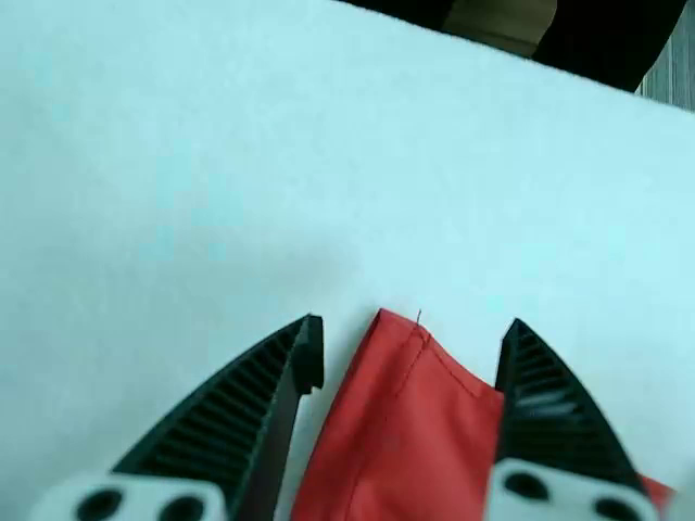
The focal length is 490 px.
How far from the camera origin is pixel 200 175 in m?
0.196

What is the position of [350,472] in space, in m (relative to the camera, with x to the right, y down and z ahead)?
(0.001, 0.071, 0.164)

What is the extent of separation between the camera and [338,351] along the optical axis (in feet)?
0.595

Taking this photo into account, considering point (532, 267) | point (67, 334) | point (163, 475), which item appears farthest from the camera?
point (532, 267)

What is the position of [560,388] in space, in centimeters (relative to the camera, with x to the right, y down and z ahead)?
(4.2, 2.5, 9.7)

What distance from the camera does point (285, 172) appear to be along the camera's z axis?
0.202 meters

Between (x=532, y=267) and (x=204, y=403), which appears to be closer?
(x=204, y=403)

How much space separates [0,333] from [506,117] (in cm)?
22.2

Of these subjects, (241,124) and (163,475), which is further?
(241,124)

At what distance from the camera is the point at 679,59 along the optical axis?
1.244 metres

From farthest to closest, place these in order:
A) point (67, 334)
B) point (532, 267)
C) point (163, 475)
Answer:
point (532, 267) → point (67, 334) → point (163, 475)

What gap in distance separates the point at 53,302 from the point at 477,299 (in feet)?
0.514

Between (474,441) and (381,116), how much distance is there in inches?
5.44

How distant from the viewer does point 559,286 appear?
20.4cm

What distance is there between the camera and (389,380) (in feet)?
0.578

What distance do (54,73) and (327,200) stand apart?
12.3cm

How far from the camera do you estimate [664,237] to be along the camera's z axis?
22.1cm

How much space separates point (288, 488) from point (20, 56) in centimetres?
20.1

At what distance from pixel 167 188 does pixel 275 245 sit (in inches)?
1.88

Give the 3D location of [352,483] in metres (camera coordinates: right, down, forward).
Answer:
(0.002, 0.074, 0.163)

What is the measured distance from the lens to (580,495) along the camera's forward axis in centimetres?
7.4

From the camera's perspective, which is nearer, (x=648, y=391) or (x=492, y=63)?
(x=648, y=391)

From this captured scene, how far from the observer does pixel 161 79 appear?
208 millimetres
